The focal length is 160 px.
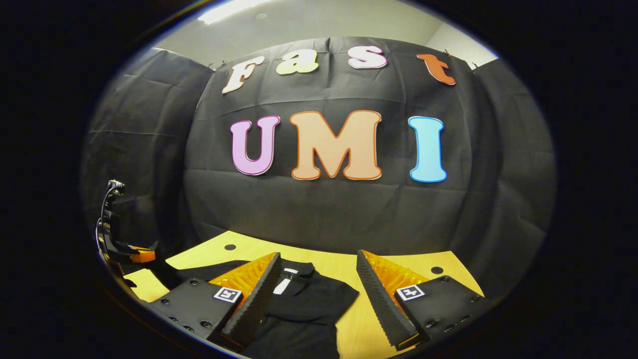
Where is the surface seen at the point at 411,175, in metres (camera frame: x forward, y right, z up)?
(0.532, 0.358, 0.084)

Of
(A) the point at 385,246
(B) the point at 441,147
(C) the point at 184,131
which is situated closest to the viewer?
(B) the point at 441,147

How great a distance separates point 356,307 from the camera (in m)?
0.327

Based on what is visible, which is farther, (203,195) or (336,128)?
(203,195)

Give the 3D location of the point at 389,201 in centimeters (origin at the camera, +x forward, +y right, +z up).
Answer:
(57.6, 28.0, -2.5)

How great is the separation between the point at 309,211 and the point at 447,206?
57.9 cm

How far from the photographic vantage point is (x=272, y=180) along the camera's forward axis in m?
0.694

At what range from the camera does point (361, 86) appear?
514 mm

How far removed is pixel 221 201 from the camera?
809 millimetres

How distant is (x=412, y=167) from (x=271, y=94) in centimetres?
71.2

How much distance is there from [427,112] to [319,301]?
82.6 centimetres

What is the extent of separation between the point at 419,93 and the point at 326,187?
0.604 meters

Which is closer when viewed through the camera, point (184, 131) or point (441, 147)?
point (441, 147)

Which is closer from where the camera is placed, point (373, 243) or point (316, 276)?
point (316, 276)

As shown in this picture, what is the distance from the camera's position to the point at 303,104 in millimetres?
596

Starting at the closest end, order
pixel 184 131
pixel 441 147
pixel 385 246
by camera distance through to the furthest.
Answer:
1. pixel 441 147
2. pixel 385 246
3. pixel 184 131

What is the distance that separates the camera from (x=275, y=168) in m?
0.679

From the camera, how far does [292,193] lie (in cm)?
67.9

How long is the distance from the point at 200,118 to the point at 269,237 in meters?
0.946

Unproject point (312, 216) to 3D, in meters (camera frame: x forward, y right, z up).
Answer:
(0.674, -0.010, -0.100)

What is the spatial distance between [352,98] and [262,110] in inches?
16.14

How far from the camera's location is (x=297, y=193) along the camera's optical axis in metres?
0.673

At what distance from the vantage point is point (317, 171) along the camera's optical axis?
0.632 meters
